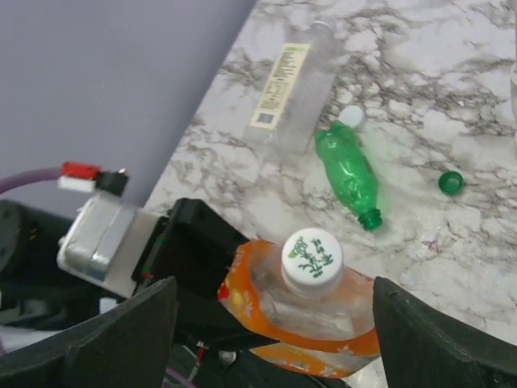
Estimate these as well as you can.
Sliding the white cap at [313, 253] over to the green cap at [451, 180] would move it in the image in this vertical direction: up.
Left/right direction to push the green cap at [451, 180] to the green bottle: left.
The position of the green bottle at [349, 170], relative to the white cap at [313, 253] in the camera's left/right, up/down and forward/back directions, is 6.9 cm right, 9.4 cm up and 33.8 cm forward.
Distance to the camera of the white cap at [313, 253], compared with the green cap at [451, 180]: closer.
